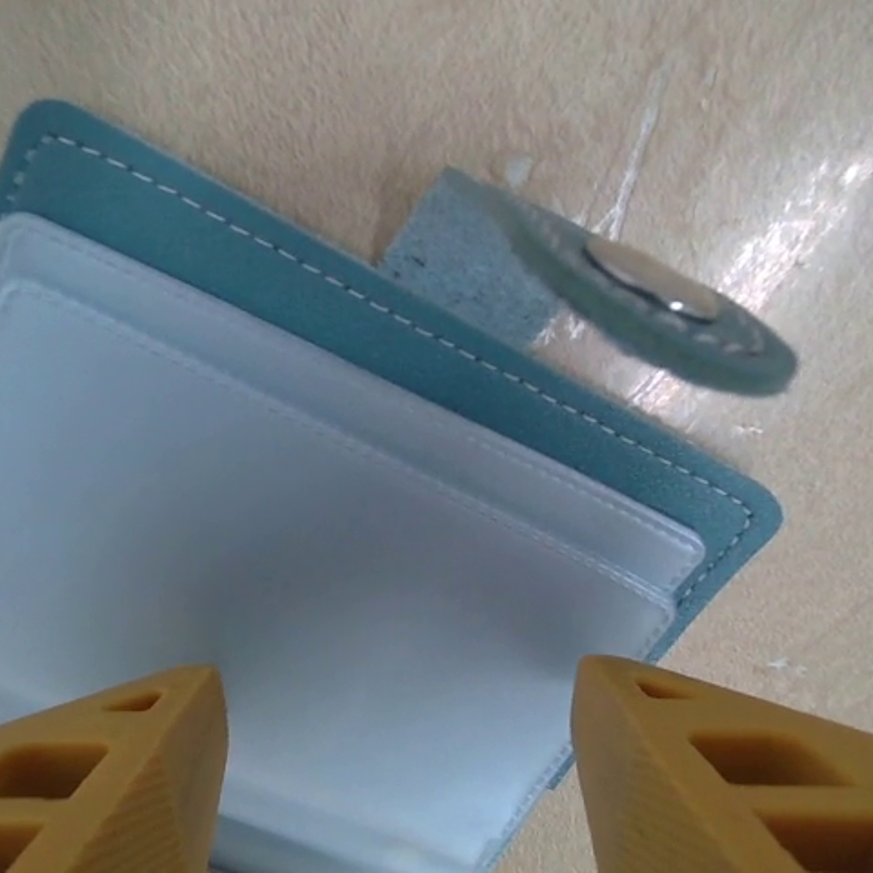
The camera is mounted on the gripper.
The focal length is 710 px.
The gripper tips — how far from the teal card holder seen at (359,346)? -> Looks like 0.045 m.
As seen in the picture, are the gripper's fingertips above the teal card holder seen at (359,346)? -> No.
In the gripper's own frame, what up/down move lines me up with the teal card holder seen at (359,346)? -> Move 0.043 m up.
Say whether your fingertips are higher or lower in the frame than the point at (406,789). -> In the frame, the fingertips appear higher than the point at (406,789).
